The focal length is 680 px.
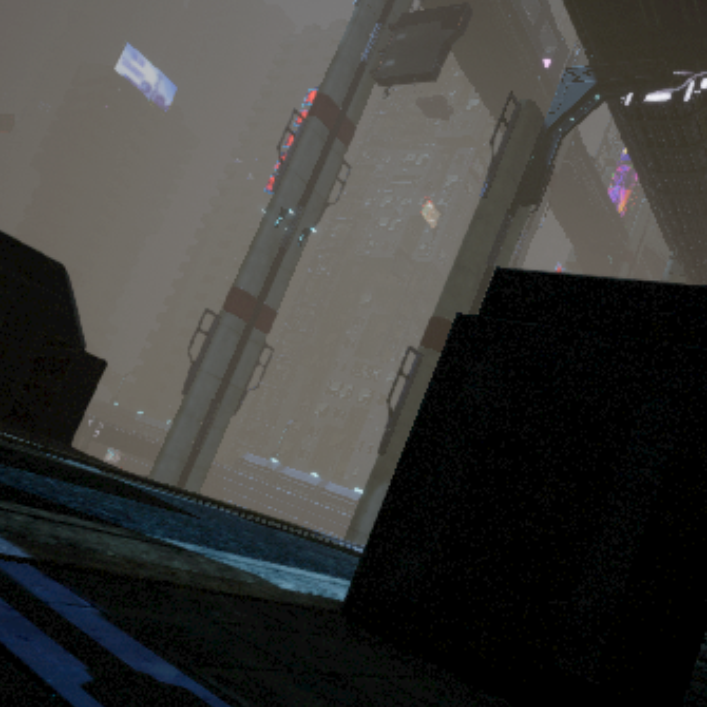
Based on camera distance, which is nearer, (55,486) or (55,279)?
(55,486)

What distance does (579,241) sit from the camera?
58.9 meters

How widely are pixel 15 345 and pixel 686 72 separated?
2123 centimetres

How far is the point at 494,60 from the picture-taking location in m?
44.1

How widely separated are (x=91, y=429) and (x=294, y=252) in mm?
39007

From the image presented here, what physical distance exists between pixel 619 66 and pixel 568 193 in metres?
32.0

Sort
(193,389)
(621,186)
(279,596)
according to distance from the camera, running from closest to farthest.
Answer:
1. (279,596)
2. (193,389)
3. (621,186)

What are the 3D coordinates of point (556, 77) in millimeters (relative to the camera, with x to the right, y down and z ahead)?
(13316, -17528, 45417)

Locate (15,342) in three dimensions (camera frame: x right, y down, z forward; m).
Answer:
(-3.78, -0.02, 8.74)

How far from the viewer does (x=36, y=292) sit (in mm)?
8855

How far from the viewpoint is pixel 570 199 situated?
2113 inches

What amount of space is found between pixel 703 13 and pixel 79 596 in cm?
2302

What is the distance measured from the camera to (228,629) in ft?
7.40

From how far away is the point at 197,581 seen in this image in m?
2.83

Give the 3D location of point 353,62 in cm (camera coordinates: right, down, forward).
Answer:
(33, -1208, 3173)

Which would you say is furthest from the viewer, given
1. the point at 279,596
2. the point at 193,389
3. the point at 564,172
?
the point at 564,172

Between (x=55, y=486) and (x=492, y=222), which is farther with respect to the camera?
(x=492, y=222)

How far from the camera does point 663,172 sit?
2454cm

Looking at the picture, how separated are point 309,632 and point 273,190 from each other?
28445mm

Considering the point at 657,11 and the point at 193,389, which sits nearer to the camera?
the point at 657,11

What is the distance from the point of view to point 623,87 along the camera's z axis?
72.4 feet

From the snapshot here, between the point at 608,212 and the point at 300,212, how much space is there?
32.9 metres

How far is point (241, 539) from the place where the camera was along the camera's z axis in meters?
5.31
